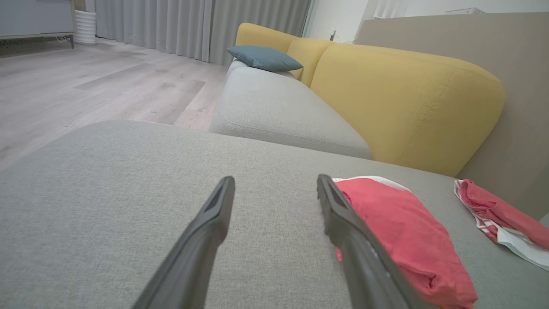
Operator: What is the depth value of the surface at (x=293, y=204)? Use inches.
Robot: 12 inches.
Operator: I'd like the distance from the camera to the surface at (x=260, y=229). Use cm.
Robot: 25 centimetres.
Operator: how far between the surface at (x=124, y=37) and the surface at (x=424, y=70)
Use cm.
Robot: 407 centimetres.
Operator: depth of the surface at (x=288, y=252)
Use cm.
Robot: 23 centimetres.
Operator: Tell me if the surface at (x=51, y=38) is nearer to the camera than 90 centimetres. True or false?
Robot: False.
